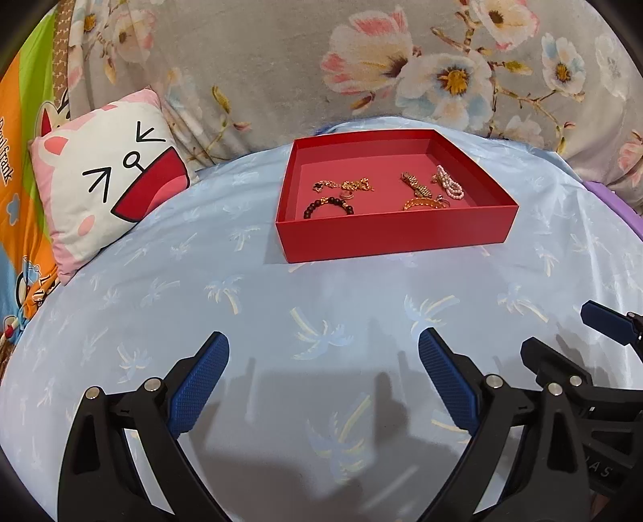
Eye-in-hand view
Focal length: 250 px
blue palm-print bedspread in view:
Yes
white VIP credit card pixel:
Not in the image
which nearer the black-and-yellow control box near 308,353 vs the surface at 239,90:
No black-and-yellow control box visible
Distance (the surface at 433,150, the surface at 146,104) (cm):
62.3
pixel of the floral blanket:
402,60
